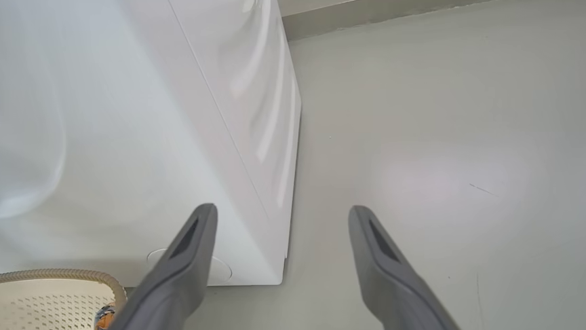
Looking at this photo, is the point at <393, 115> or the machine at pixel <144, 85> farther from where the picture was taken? the point at <393, 115>
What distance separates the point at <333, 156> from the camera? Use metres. 0.609 metres
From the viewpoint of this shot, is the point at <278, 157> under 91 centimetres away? yes
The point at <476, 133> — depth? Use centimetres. 56.7 centimetres
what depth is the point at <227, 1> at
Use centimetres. 32.2 centimetres
